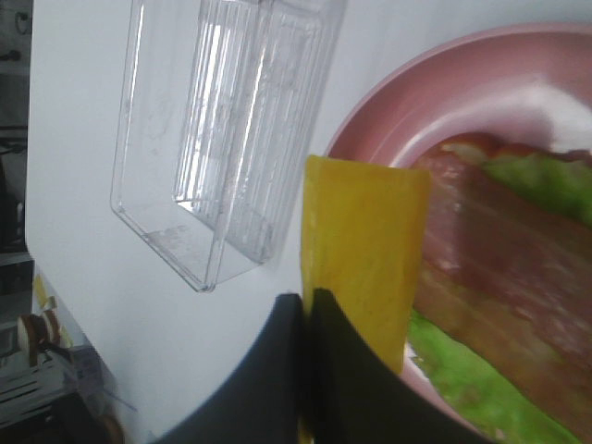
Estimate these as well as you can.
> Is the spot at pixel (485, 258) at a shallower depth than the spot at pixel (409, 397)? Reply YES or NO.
NO
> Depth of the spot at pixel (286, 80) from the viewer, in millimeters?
299
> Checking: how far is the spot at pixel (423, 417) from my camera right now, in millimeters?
66
